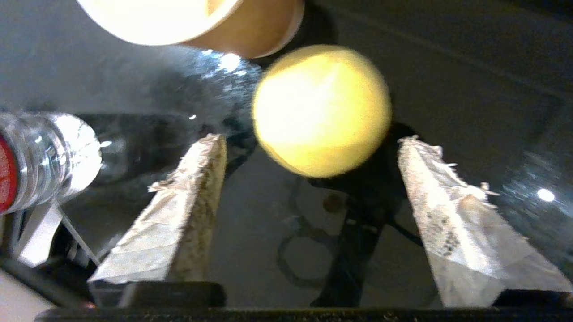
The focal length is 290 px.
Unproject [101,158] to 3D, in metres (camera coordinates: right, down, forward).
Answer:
(-0.151, -0.004, 0.235)

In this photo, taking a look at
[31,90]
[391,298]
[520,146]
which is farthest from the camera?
[31,90]

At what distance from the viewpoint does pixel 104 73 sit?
227mm

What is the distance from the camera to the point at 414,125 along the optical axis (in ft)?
0.557

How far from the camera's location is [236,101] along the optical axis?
19.9 cm

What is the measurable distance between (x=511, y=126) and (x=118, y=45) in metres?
0.271

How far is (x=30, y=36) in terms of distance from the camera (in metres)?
0.242

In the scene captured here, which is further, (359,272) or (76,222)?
(76,222)

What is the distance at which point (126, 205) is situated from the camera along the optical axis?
0.235m

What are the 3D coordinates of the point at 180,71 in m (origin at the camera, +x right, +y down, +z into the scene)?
(-0.076, -0.067, 0.208)

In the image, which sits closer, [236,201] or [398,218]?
[398,218]

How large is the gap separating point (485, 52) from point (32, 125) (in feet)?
0.930

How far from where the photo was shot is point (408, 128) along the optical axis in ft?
0.561

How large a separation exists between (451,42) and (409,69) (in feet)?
0.083

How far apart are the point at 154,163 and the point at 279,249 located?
0.384ft

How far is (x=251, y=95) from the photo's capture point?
0.639 ft

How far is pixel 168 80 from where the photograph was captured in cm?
21.1
